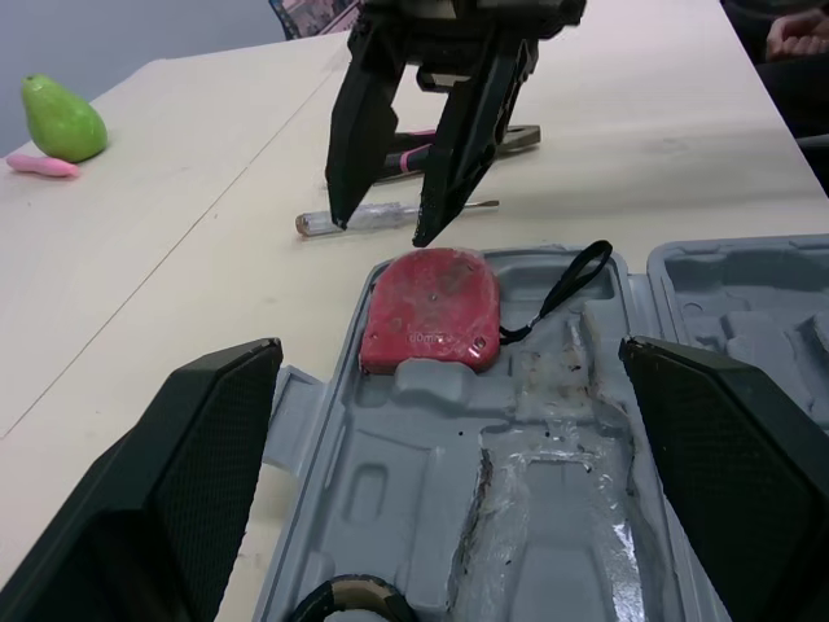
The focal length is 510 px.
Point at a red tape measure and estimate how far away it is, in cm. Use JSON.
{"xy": [433, 309], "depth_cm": 22.3}
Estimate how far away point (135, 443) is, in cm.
6.3
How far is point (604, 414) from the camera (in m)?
0.183
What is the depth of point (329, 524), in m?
0.179
